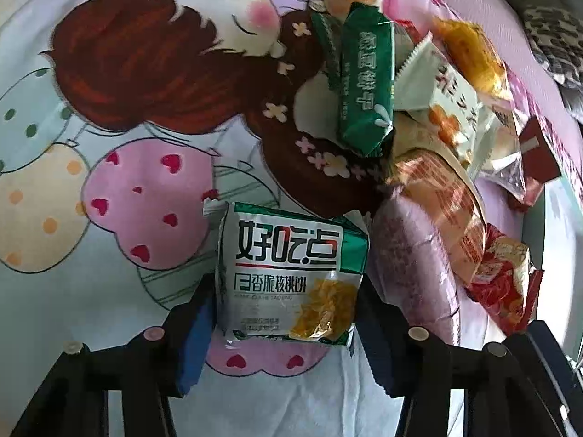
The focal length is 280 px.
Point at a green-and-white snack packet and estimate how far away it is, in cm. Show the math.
Position in the image: (288, 272)
Edges: (216, 267), (357, 287)
Span in pixels = √((357 - 216)² + (287 - 267)²) = 142 px
True span ≈ 5.6 cm
Distance = focal length × true span / span in pixels = 280 × 5.6 / 142 = 11.0 cm
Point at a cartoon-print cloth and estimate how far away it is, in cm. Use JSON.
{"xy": [152, 83], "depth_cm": 12.4}
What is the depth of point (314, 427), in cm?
11.8
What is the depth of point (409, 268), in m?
0.105
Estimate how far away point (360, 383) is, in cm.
13.1
